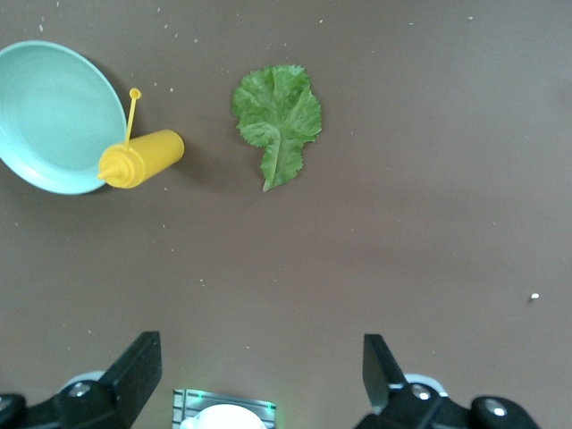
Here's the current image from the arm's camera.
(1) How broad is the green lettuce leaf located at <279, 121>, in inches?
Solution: 4.3 in
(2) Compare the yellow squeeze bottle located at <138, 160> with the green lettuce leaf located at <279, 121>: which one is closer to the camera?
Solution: The yellow squeeze bottle
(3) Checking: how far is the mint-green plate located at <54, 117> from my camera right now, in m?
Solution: 0.480 m
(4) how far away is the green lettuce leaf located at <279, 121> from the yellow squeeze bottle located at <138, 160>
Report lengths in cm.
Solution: 19.3 cm
